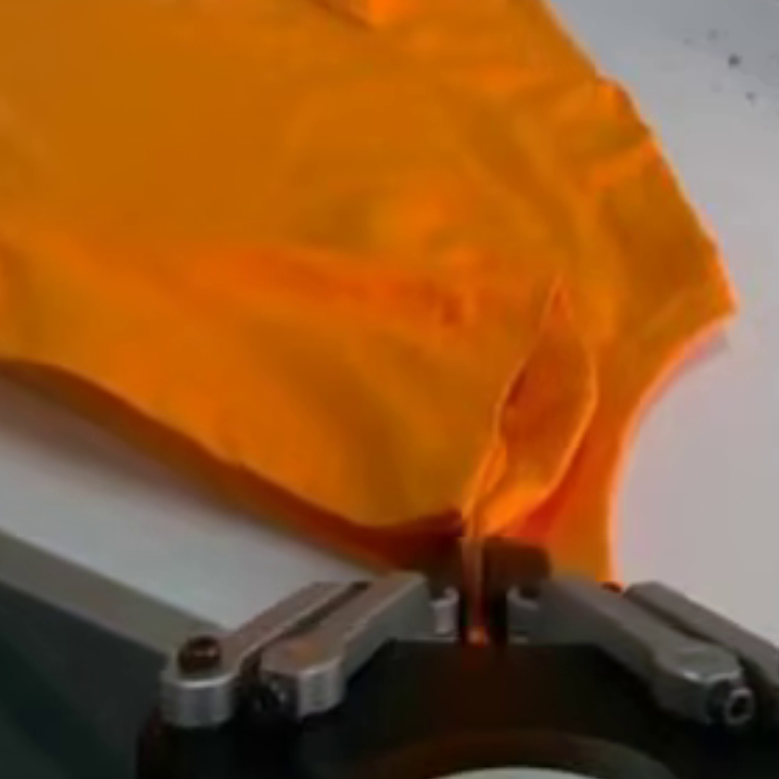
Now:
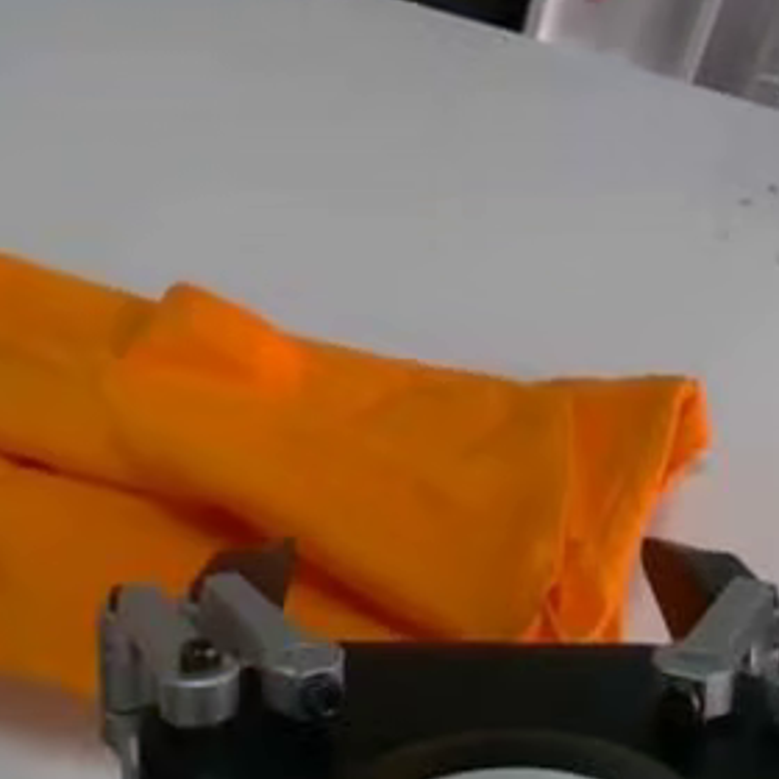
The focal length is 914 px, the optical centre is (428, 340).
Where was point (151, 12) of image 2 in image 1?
out of view
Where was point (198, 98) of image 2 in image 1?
out of view
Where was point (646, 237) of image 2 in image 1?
[600, 58]
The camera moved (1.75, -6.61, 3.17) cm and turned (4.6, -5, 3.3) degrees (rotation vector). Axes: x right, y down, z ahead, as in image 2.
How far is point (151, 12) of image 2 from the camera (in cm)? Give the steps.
Match in image 1: out of view, so can't triangulate
Estimated depth ~ 56.3 cm
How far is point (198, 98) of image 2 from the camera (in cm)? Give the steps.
Match in image 1: out of view, so can't triangulate
Estimated depth ~ 48.7 cm
